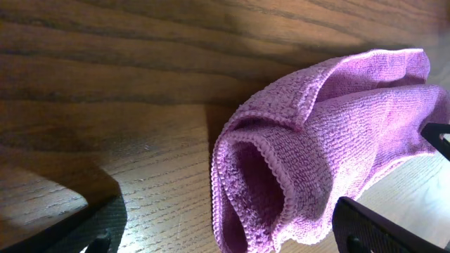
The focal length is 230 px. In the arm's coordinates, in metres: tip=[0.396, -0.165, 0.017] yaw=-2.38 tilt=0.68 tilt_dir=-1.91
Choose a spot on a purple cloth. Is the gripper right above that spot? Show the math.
Purple cloth: at (320, 133)
Going straight down, the gripper lands at: (192, 184)
Gap right in the image ≈ 0.047 m
Gap up in the image ≈ 0.029 m
Image right, in the arm's axes = (cos(yaw), sin(yaw)) = (cos(-2.38), sin(-2.38)) = (-0.724, -0.690)
Image up, in the arm's axes = (-sin(yaw), cos(yaw)) = (0.690, -0.724)
Move = gap right · image right + gap up · image up = 0.047 · (-0.724, -0.690) + 0.029 · (0.690, -0.724) = (-0.014, -0.053) m
New position = tip + move = (0.396, -0.165) + (-0.014, -0.053) = (0.382, -0.218) m
Length of the move = √((-0.014)² + (-0.053)²) = 0.055 m
Lined up (within 0.02 m)? 0.055 ≥ 0.02, so no
